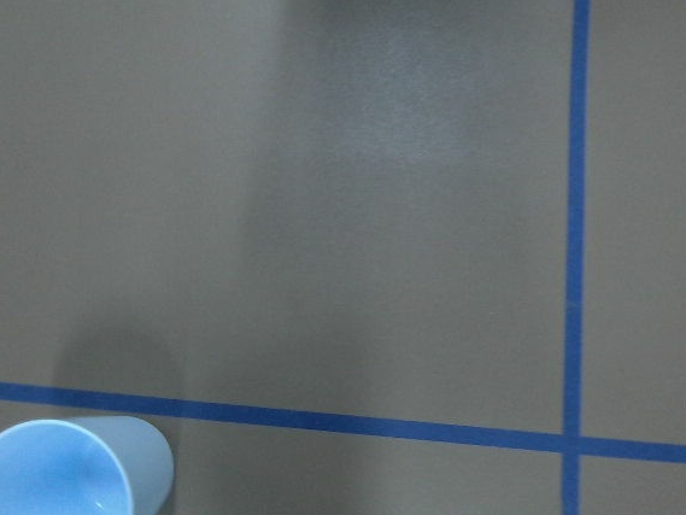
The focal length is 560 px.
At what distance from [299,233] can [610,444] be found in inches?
8.46

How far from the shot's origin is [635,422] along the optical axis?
0.310 metres

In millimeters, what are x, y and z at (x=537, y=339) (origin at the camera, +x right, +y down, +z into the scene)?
(112, 47, 318)

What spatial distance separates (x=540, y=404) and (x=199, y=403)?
195 mm

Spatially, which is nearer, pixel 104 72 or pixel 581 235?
pixel 581 235

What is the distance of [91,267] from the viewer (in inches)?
13.24

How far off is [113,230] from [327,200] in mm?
130

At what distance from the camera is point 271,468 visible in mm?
315

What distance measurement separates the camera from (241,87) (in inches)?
13.69

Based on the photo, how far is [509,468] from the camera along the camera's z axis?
0.309 meters

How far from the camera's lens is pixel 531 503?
30.6 cm

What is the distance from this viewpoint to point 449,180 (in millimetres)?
333

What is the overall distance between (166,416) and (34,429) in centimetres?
7.9

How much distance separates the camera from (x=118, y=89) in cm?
35.1

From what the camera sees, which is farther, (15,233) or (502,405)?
(15,233)

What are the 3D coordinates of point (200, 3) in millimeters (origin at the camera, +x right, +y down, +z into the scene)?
(-91, -162, 357)

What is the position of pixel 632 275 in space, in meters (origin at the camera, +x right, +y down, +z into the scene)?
(0.169, 0.011, 0.322)

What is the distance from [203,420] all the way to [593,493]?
0.224m

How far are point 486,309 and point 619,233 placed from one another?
0.091 m

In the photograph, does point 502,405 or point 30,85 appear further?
point 30,85

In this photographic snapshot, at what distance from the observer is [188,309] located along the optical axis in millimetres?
330
